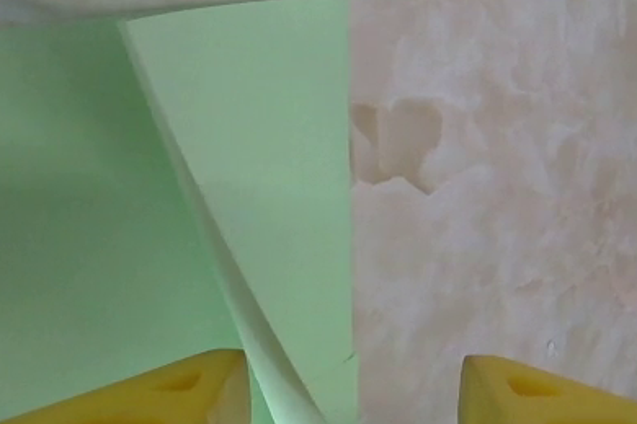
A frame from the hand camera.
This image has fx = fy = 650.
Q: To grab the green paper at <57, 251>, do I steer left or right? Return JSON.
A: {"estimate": "left"}
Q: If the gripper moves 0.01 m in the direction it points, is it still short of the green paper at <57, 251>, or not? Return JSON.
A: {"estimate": true}
